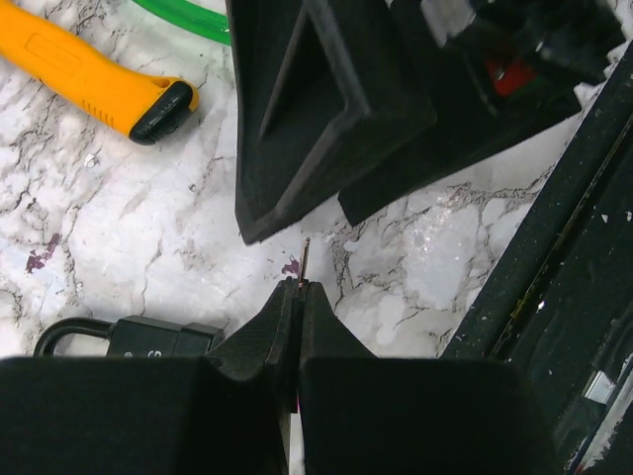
- Looking at this photo, what's the depth of the surface at (x=320, y=180)? In centimeters, please. Digits only.
= 8.8
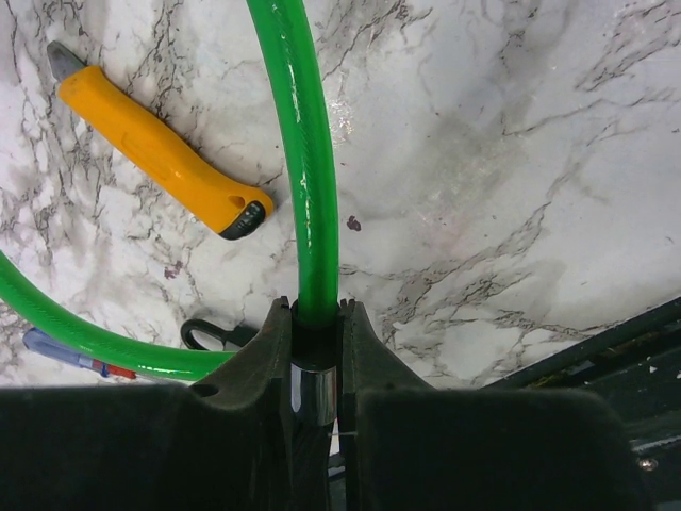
- Looking at this photo, what's the depth of the surface at (x=591, y=422)? In centimeters, please. Digits only.
= 3.3
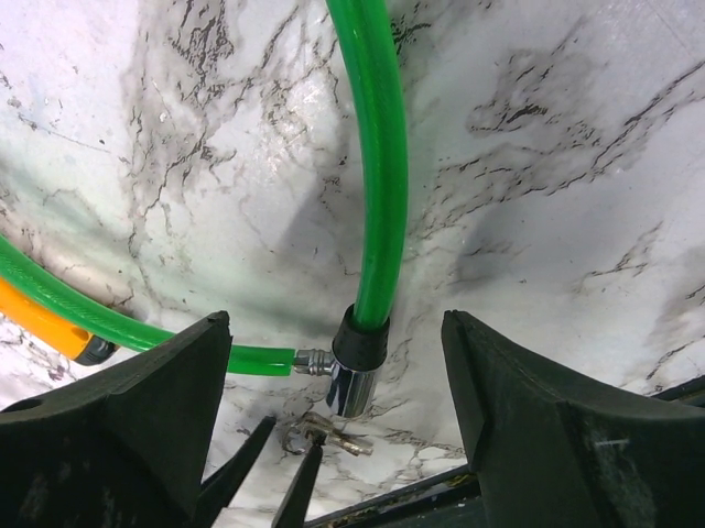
- Looking at this photo, what's the depth of the surface at (x=63, y=50)? In centimeters, please. Digits only.
= 13.8
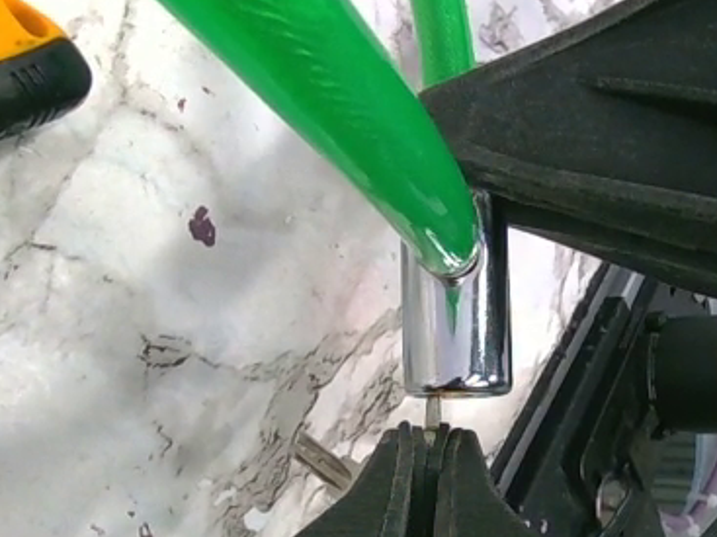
- Looking at this photo, what's the depth of the surface at (x=233, y=289)? In centimeters, please. Digits only.
= 20.5
